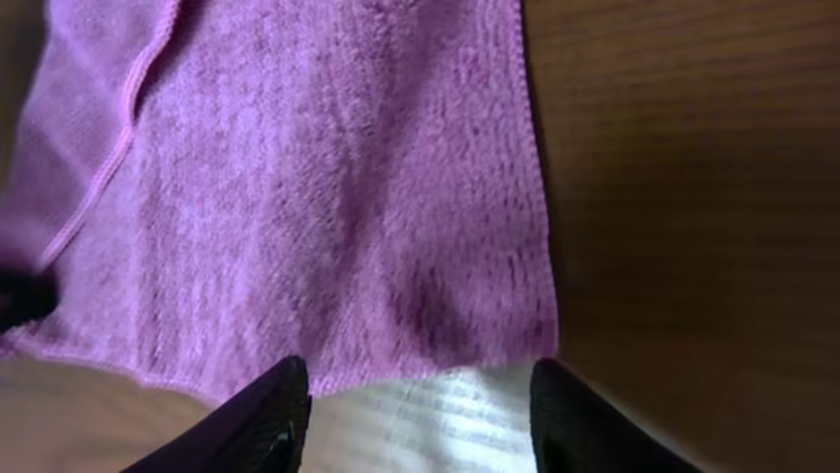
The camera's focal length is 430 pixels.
For the next grasp on the cloth at [272, 204], shift left or shift right?
Answer: Left
how far up or down should you move the gripper, in its own frame, to line up on the cloth at [272, 204]? No need to be exact.
Answer: Up: 0.02 m
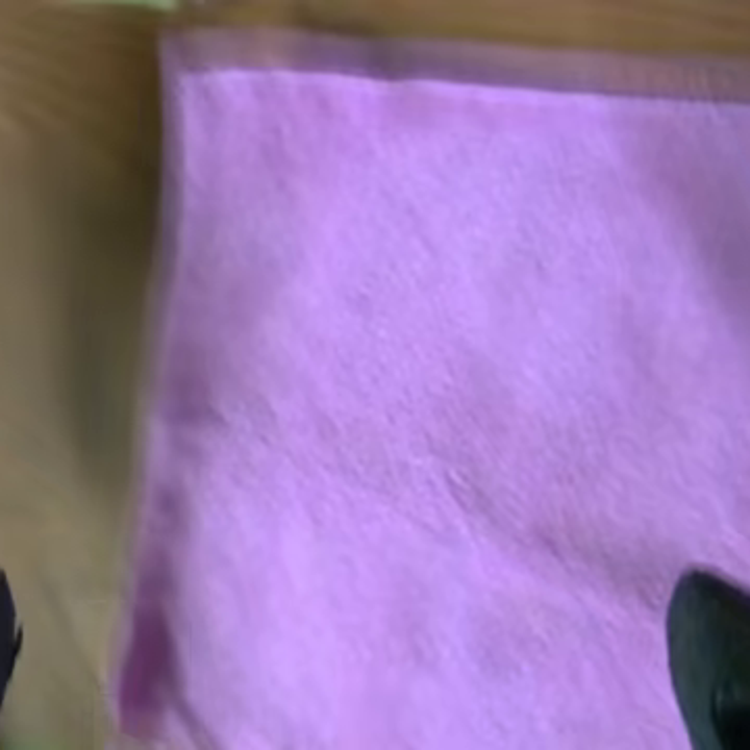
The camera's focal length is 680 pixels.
For the next grasp on the cloth at [580, 332], shift left or shift right?
Answer: Right
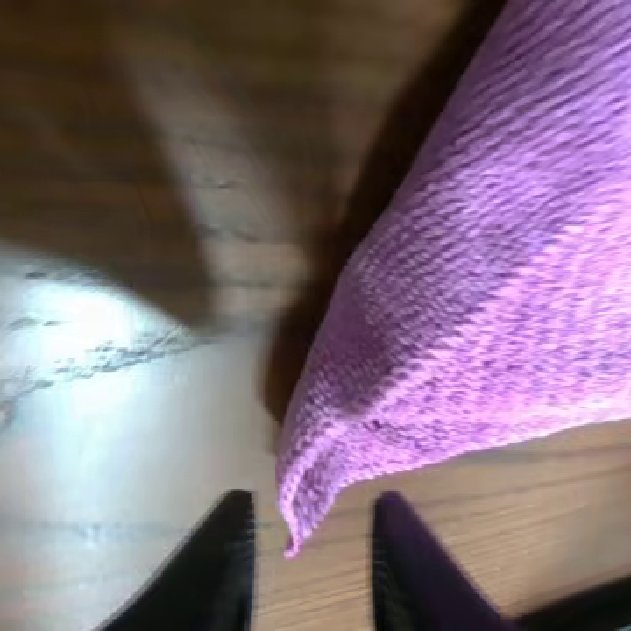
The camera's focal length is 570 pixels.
For the next grasp on the cloth at [605, 270], shift left or shift right?
Answer: Right
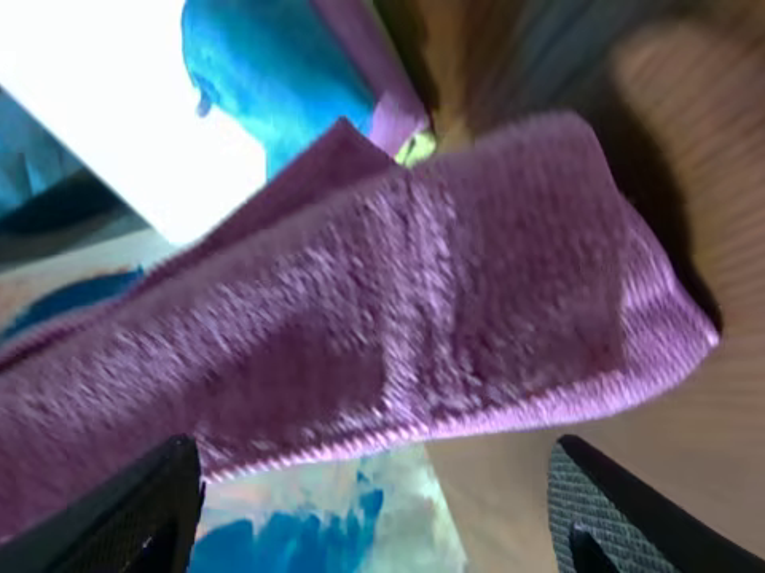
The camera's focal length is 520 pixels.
For the next grasp on the cloth at [445, 300], shift left or shift right?
Answer: Right
